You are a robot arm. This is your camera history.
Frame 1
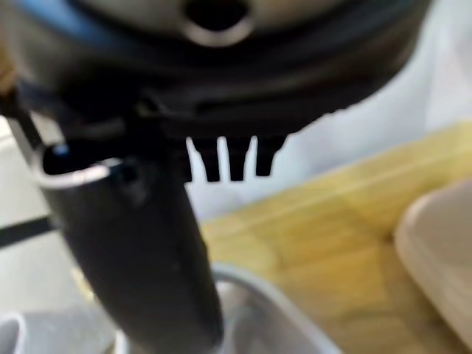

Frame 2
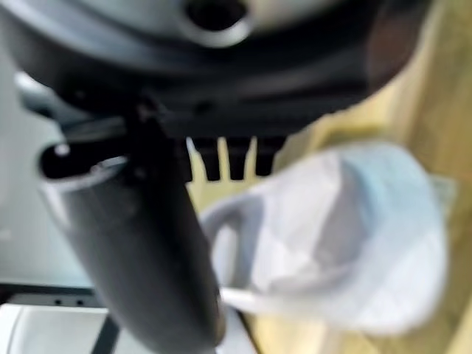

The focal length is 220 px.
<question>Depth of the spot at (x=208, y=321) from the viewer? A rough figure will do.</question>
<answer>~8 centimetres</answer>
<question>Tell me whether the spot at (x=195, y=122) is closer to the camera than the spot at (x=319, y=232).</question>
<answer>yes</answer>
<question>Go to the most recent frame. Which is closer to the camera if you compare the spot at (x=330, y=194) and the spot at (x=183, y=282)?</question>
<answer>the spot at (x=183, y=282)</answer>
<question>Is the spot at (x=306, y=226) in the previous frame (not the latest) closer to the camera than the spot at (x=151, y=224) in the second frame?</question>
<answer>no</answer>
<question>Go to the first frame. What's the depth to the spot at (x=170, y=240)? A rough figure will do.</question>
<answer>~6 centimetres</answer>
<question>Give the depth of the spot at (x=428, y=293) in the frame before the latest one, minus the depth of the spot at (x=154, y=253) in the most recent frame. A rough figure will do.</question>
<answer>6 centimetres</answer>
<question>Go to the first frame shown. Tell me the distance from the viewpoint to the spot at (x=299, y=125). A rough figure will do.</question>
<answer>~7 centimetres</answer>
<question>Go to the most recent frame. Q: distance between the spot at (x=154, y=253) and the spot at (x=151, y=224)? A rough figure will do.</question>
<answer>~1 centimetre</answer>
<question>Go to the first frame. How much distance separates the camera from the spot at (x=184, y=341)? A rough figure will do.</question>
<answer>~8 centimetres</answer>
